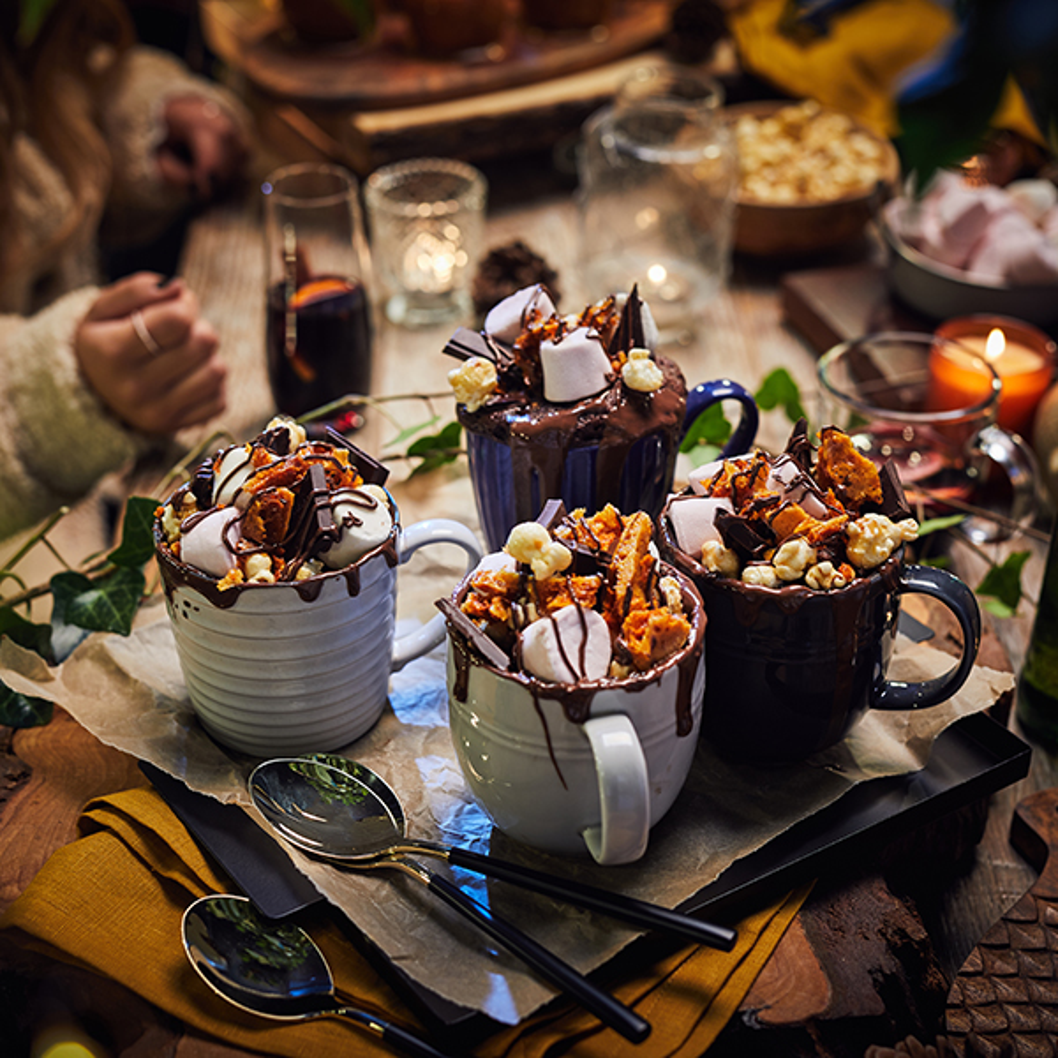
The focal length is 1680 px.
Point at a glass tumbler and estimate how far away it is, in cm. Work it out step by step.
Pixel: (658, 194)
Opposite edges: (658, 67), (662, 339)
Size in pixels = √((662 - 658)² + (339 - 67)²) = 272 px
True size ≈ 14.7 cm
Distance = focal length × true size / size in pixels = 1680 × 14.7 / 272 = 90.8 cm
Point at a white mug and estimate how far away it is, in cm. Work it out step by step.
Pixel: (302, 646)
Opposite edges: (189, 695), (478, 558)
Size in pixels = √((478 - 189)² + (695 - 558)²) = 320 px
True size ≈ 10.2 cm
Distance = focal length × true size / size in pixels = 1680 × 10.2 / 320 = 53.5 cm
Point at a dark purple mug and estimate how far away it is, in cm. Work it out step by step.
Pixel: (813, 655)
Opposite edges: (707, 672), (979, 626)
Size in pixels = √((979 - 707)² + (672 - 626)²) = 276 px
True size ≈ 8.5 cm
Distance = focal length × true size / size in pixels = 1680 × 8.5 / 276 = 51.7 cm
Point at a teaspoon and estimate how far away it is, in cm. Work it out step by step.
Pixel: (379, 827)
Opposite edges: (253, 782), (732, 947)
Size in pixels = √((732 - 253)² + (947 - 782)²) = 507 px
True size ≈ 15.8 cm
Distance = focal length × true size / size in pixels = 1680 × 15.8 / 507 = 52.4 cm
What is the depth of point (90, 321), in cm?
81.4
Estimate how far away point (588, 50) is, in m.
1.073
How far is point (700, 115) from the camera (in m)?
0.892
